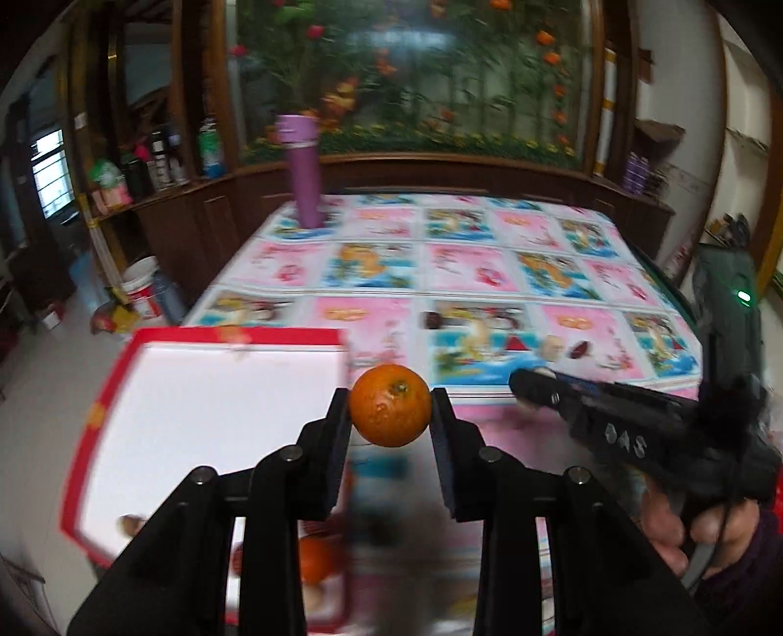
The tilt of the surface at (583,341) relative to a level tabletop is 0 deg.
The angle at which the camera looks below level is 41 deg.
